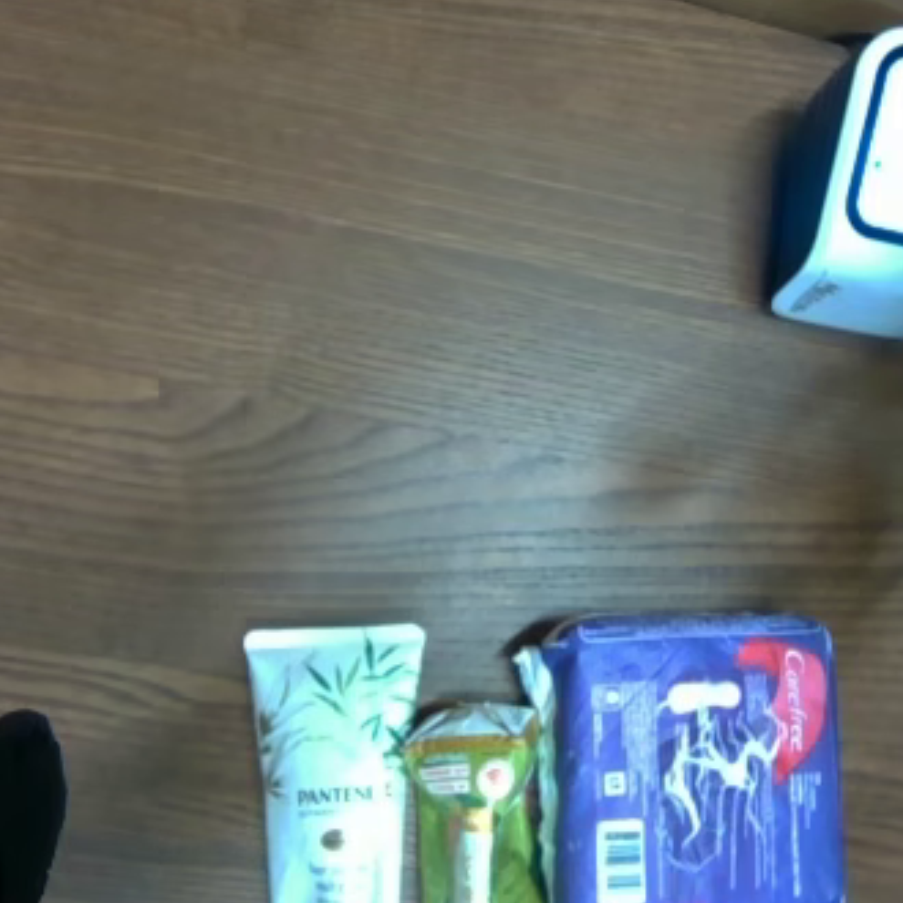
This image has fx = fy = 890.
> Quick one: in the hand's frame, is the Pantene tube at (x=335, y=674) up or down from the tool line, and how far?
down by 18.0 cm
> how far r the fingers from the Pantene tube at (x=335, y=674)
29.9 cm
